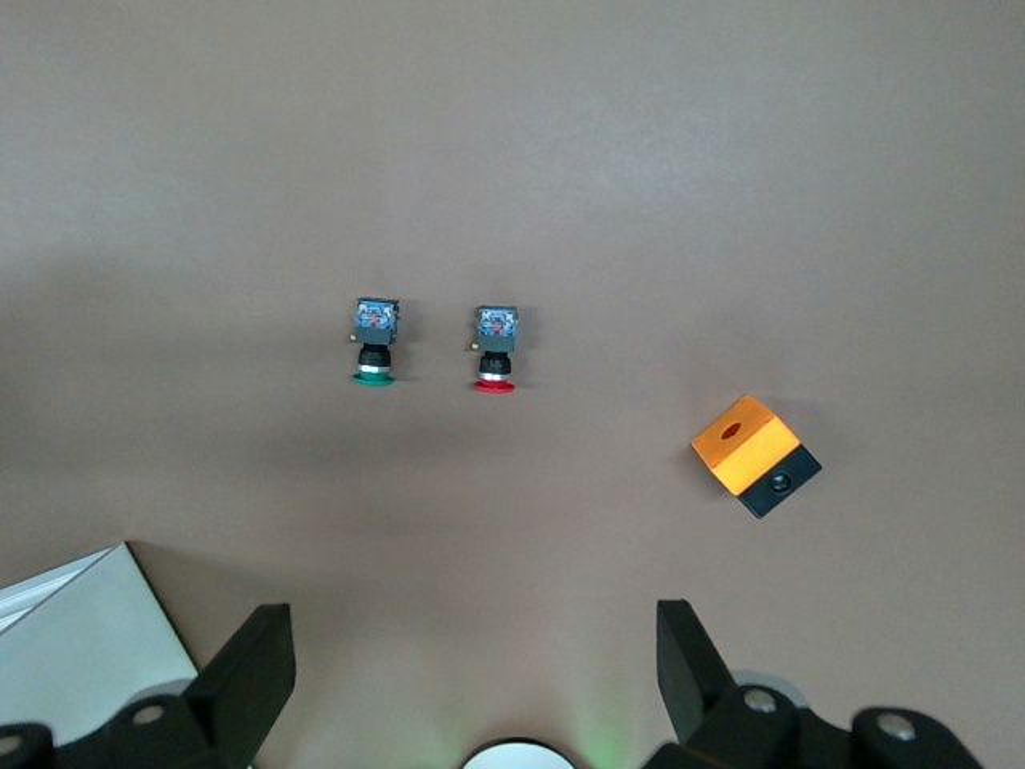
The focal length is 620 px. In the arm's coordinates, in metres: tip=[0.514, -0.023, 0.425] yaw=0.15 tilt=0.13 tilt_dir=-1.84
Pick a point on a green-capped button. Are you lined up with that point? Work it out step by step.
Green-capped button: at (373, 342)
Spot straight below the gripper: (523, 344)
Gap right in the image ≈ -0.133 m
Gap up in the image ≈ 0.008 m
Image right, in the arm's axes = (cos(yaw), sin(yaw)) = (cos(0.15), sin(0.15)) = (0.989, 0.149)
Image up, in the arm's axes = (-sin(yaw), cos(yaw)) = (-0.149, 0.989)
Move = gap right * image right + gap up * image up = -0.133 * (0.989, 0.149) + 0.008 * (-0.149, 0.989) = (-0.133, -0.012) m
New position = tip + move = (0.514, -0.023) + (-0.133, -0.012) = (0.381, -0.035) m
Length of the move = sqrt((-0.133)^2 + (-0.012)^2) = 0.134 m
Lined up (within 0.02 m)? 0.134 >= 0.02, so no
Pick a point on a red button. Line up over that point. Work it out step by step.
Red button: at (495, 351)
Spot straight below the gripper: (523, 344)
Gap right in the image ≈ -0.025 m
Gap up in the image ≈ -0.002 m
Image right, in the arm's axes = (cos(yaw), sin(yaw)) = (cos(0.15), sin(0.15)) = (0.989, 0.149)
Image up, in the arm's axes = (-sin(yaw), cos(yaw)) = (-0.149, 0.989)
Move = gap right * image right + gap up * image up = -0.025 * (0.989, 0.149) + (-0.002) * (-0.149, 0.989) = (-0.024, -0.006) m
New position = tip + move = (0.514, -0.023) + (-0.024, -0.006) = (0.490, -0.029) m
Length of the move = sqrt((-0.024)^2 + (-0.006)^2) = 0.025 m
Lined up before moving (within 0.02 m)? 0.025 >= 0.02, so no
